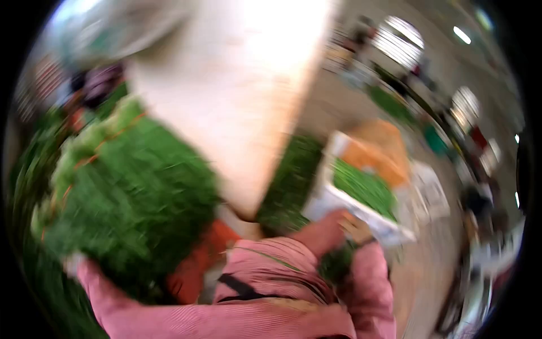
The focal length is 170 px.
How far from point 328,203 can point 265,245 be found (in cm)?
37.8

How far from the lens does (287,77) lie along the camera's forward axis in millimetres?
304

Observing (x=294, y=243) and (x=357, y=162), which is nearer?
(x=294, y=243)

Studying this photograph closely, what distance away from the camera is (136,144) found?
19.77 inches

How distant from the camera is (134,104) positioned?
0.502 metres

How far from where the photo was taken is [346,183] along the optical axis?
0.873 metres

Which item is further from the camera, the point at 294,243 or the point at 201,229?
the point at 201,229

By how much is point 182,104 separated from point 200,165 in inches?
9.36

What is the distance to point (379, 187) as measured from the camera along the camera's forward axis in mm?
877

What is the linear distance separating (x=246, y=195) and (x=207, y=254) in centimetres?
34.4

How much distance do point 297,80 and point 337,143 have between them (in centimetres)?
70.1

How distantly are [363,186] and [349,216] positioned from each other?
48.9cm

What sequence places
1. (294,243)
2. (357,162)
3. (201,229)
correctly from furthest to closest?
1. (357,162)
2. (201,229)
3. (294,243)

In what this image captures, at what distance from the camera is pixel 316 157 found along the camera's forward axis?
4.341ft

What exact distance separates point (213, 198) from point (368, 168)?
86.1 centimetres

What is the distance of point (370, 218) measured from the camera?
713 mm

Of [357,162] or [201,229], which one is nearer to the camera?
[201,229]

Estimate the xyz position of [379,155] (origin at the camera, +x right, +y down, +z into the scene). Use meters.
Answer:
(0.688, -0.098, 0.889)

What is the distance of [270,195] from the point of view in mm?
983

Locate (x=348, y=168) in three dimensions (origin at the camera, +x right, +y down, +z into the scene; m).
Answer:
(0.461, -0.018, 0.891)

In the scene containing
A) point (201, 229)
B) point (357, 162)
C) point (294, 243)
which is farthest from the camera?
point (357, 162)

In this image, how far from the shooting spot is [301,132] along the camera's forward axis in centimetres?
131.1

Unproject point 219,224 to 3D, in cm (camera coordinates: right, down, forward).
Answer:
(-22.9, 25.8, 80.0)
